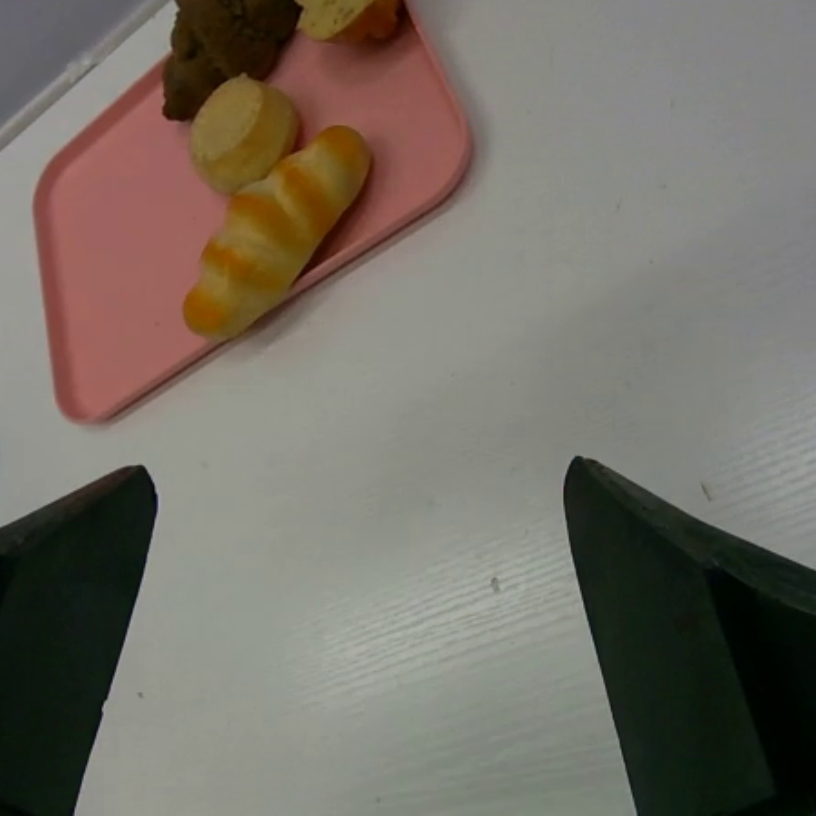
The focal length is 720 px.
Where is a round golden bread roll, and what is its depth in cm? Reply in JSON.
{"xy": [244, 129], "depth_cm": 38.3}
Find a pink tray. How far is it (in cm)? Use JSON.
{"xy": [128, 215], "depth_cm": 47.7}
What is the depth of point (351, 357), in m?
0.360
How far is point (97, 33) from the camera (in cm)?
56.3
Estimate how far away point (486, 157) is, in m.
0.347
